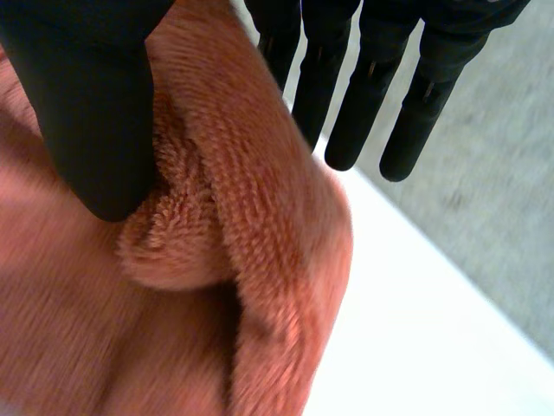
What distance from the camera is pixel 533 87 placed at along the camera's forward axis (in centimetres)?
45.7

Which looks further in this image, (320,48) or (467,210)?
(467,210)

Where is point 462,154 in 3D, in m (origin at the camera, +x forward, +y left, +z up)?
(0.507, -0.282, 0.075)

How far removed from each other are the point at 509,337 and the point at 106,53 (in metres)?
0.533

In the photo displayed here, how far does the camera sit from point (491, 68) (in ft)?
1.571

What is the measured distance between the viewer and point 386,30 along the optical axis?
117 millimetres

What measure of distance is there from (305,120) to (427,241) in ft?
1.473

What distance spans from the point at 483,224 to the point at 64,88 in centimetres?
56.4

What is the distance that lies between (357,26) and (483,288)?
461 millimetres

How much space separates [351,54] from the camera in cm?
57.3

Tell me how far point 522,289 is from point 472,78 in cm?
31.3

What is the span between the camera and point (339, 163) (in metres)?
0.156

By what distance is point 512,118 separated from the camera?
0.472 m

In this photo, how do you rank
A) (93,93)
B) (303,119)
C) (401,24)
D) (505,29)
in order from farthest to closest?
(505,29) > (303,119) > (401,24) > (93,93)

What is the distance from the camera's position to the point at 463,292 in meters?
0.446

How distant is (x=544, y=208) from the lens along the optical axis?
46.4cm

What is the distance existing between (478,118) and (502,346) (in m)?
0.309

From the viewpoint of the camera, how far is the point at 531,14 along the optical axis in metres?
0.452

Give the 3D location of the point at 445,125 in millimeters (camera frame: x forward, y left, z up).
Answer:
(515, -260, 121)

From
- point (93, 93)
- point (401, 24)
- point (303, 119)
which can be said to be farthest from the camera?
point (303, 119)

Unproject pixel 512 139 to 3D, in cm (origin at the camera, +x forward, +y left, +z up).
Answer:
(47.4, -33.4, 9.3)

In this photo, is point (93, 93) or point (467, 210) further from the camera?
point (467, 210)

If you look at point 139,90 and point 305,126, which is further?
point 305,126
